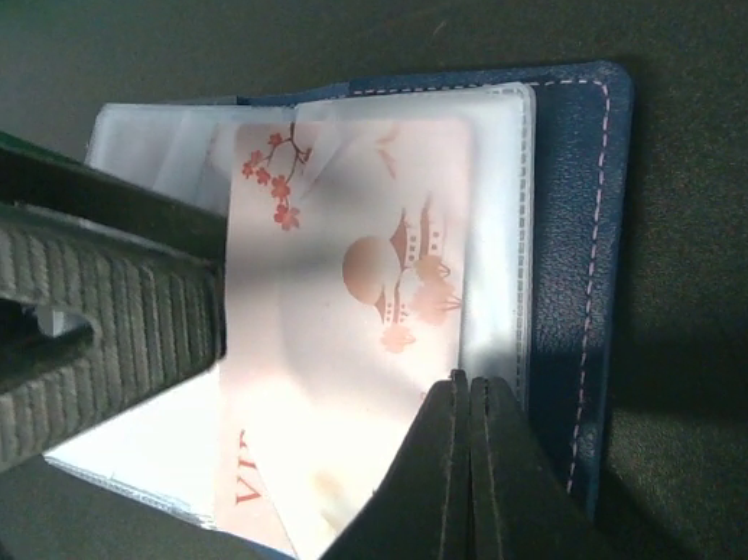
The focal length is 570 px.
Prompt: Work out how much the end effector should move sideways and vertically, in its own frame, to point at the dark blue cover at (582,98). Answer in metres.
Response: The in-plane displacement from the gripper axis to the dark blue cover at (582,98) amounts to 0.019 meters right and 0.047 meters up.

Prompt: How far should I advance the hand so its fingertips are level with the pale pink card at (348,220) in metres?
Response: In the gripper's forward direction, the gap from the tips to the pale pink card at (348,220) measures 0.026 meters.

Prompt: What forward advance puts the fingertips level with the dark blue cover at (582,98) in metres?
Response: Along where the gripper points, the separation between its tips and the dark blue cover at (582,98) is 0.025 meters.

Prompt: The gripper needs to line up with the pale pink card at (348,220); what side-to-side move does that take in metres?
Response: Taken left-right from the claw, the pale pink card at (348,220) is located 0.023 meters left.

